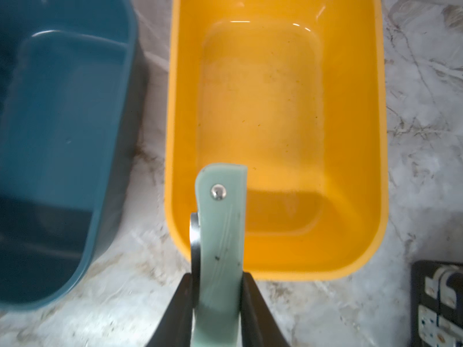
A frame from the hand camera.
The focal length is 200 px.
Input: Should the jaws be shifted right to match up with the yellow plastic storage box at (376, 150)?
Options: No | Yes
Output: Yes
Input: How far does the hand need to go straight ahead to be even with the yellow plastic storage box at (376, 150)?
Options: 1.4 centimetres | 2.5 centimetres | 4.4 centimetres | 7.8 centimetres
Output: 7.8 centimetres
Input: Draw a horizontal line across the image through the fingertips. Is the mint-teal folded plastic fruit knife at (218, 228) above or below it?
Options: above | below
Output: above
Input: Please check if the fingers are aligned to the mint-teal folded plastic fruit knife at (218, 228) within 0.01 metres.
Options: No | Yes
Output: No
